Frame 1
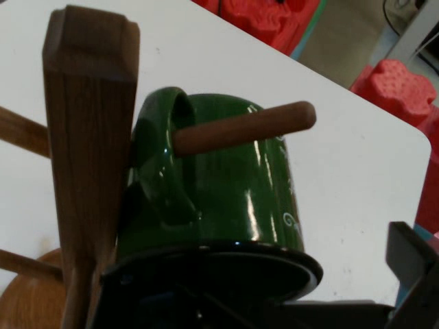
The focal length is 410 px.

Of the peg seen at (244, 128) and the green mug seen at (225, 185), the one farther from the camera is the green mug.
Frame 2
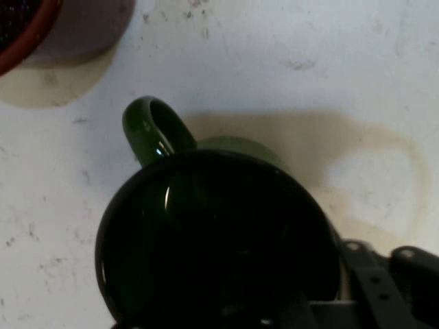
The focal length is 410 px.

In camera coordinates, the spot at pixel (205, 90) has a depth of 8.5 inches.
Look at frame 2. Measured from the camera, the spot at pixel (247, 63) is 8.3 inches away.
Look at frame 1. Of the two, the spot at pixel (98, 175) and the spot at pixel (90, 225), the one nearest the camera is the spot at pixel (98, 175).
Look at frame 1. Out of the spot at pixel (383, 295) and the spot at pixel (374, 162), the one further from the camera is the spot at pixel (374, 162).
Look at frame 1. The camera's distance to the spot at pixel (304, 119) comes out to 4.7 inches.
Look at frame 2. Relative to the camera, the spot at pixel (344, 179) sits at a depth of 8.7 inches.
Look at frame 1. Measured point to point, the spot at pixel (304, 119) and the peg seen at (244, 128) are 0.7 inches apart.
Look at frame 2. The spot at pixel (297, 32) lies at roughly 8.1 inches from the camera.
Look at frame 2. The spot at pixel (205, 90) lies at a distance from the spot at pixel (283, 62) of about 1.6 inches.
